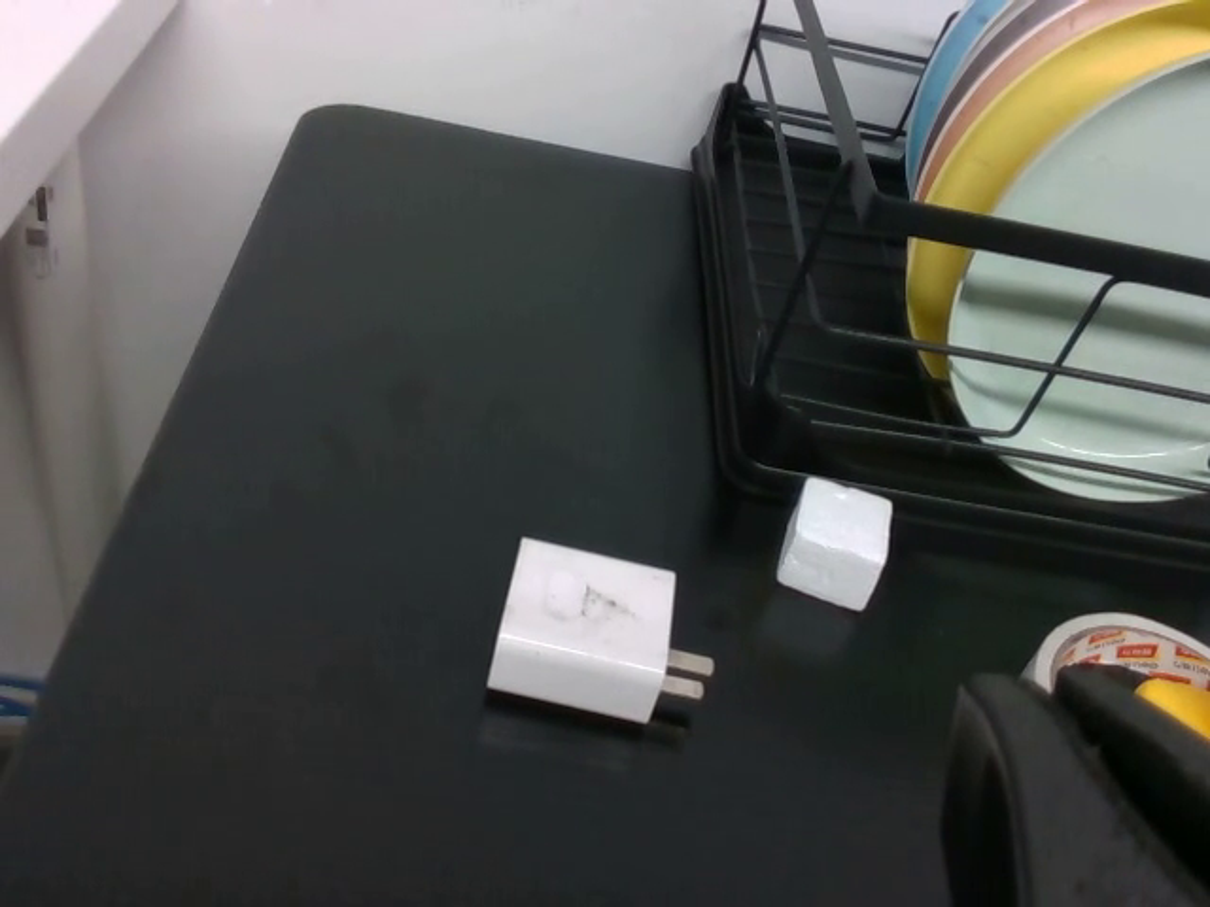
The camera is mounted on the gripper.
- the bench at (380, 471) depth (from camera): 44.1 cm.
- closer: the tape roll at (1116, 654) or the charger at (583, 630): The charger.
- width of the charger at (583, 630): 7.1 cm.
